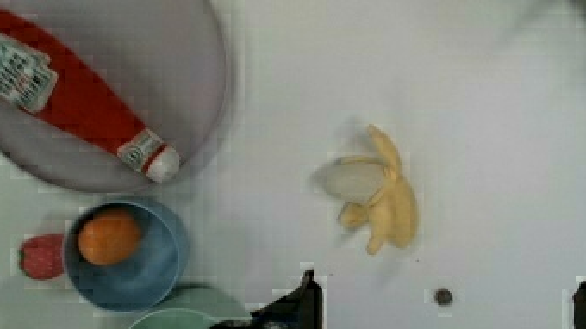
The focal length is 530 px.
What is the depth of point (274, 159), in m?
0.528
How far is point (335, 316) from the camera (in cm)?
52.7
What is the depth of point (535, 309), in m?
0.521
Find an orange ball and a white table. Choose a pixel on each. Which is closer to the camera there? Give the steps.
Orange ball: at (109, 238), depth ≈ 44.8 cm
White table: at (504, 130), depth ≈ 53.8 cm
Compare the depths: 44.8 < 53.8
Answer: orange ball
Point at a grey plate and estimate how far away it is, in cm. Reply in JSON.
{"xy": [188, 59], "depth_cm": 49.3}
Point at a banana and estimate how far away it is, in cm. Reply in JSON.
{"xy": [376, 200], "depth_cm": 51.3}
